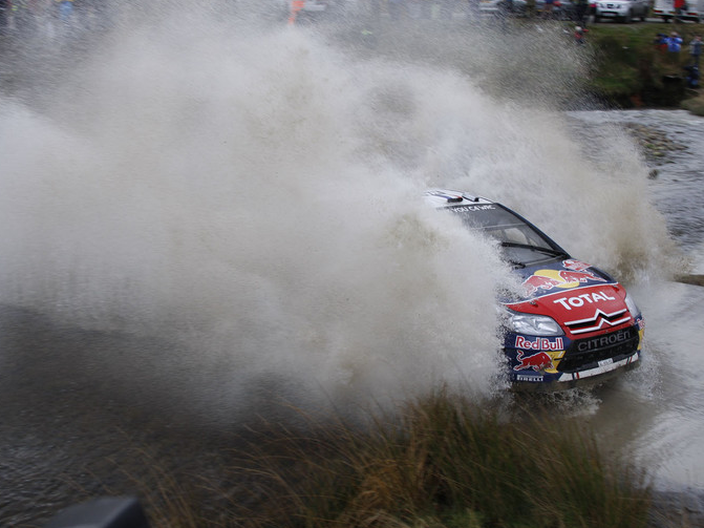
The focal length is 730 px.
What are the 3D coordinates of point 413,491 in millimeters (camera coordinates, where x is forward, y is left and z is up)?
(3722, -317, -1164)

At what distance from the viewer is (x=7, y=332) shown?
7.10 meters

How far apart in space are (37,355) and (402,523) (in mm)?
4372

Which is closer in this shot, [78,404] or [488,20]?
[78,404]

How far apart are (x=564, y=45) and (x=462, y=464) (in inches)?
943

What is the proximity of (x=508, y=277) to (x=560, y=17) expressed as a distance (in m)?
22.1

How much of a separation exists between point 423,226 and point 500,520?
2.98m

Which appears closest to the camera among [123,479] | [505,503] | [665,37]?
[505,503]

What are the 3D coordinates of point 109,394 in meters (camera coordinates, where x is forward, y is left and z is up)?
(5.74, 1.89, -1.01)

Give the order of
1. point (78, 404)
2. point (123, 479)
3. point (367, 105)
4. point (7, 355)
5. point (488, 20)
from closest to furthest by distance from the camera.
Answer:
point (123, 479) → point (78, 404) → point (7, 355) → point (367, 105) → point (488, 20)

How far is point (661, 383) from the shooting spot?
630 cm

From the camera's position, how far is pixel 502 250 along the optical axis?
260 inches

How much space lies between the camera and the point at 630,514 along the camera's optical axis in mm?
3411

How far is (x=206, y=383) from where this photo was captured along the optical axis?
598cm

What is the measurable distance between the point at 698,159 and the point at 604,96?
7.02m

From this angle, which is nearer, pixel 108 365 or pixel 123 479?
pixel 123 479

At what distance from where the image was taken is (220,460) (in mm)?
4693

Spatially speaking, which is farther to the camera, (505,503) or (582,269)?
(582,269)

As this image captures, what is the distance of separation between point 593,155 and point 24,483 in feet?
36.3

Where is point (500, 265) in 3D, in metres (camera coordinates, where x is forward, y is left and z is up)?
(6.22, -1.28, -0.01)

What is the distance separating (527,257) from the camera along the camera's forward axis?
6.64m

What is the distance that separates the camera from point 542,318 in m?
5.61

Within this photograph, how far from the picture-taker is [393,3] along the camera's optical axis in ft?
56.6
